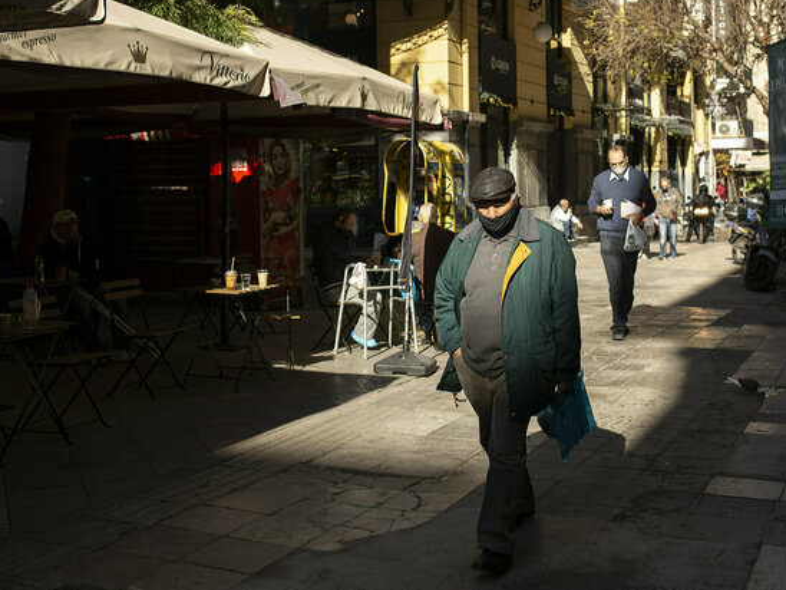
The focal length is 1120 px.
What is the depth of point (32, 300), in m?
7.07
